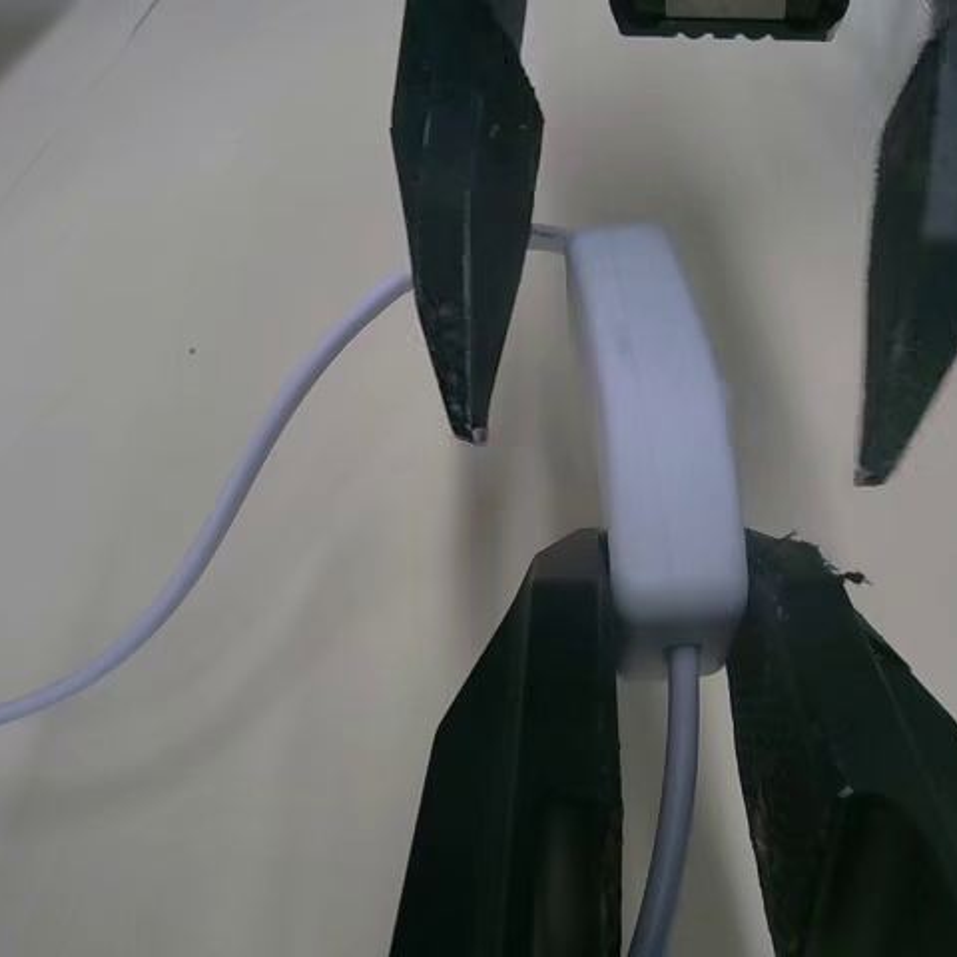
The small white oblong plastic switch is approximately 0.5 inches in width.
The camera is separated from the small white oblong plastic switch by 3.1 inches.
